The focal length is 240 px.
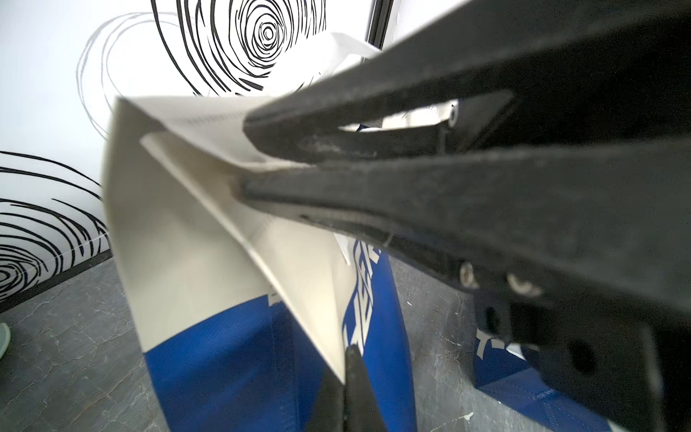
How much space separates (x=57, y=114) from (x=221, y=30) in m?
0.232

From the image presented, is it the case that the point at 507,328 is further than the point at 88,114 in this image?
No

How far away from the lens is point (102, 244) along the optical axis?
0.388m

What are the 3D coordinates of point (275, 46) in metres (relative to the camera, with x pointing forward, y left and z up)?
(0.451, 0.127, 0.301)

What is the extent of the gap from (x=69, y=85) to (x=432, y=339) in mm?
566

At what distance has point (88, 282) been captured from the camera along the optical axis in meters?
0.339

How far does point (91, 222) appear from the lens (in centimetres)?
36.6

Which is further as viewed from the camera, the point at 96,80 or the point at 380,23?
the point at 380,23

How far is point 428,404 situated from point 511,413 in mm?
119

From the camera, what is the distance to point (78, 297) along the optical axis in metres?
0.324

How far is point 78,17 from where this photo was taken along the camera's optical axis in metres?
0.260

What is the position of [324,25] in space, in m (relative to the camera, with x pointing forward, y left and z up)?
(0.507, 0.040, 0.380)

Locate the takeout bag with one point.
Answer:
[208,298]

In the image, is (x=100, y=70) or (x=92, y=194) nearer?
(x=100, y=70)

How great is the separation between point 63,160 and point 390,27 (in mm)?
667

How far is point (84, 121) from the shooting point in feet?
1.005

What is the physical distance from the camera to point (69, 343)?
11.47 inches

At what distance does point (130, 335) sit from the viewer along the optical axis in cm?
30.8
